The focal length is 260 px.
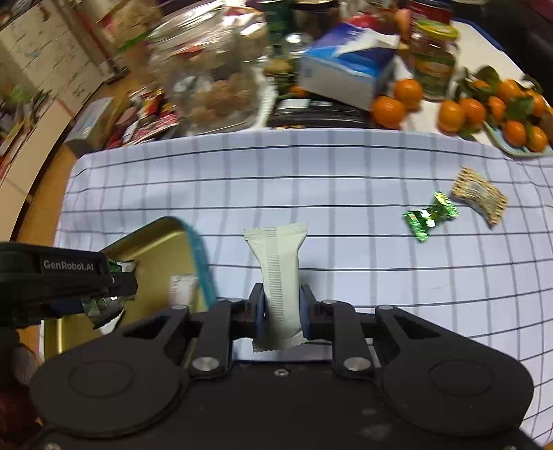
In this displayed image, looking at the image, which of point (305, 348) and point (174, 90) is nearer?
point (305, 348)

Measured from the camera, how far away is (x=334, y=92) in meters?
0.297

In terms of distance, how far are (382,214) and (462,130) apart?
7.41 inches

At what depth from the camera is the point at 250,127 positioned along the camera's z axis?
0.363 m

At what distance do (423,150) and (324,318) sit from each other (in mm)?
257

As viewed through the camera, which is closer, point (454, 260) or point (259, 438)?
point (259, 438)

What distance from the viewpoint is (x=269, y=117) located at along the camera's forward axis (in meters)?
0.332

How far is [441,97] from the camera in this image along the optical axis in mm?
307

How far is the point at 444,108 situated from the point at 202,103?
1.092 feet

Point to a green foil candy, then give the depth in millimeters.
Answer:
[430,216], 233 millimeters

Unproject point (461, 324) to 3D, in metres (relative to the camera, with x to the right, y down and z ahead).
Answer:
(0.170, 0.091, 0.190)

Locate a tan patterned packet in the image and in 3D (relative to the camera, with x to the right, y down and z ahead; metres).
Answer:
[480, 195], at (0.214, -0.036, 0.219)

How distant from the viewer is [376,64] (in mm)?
259

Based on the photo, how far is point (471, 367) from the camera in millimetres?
45

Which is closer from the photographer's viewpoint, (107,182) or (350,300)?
(350,300)

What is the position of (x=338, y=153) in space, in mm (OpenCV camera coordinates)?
(63, -84, 280)

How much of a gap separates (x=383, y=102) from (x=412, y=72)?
0.128 meters

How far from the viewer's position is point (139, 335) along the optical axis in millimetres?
71

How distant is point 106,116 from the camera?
1.329ft

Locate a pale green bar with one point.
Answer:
(280, 277)
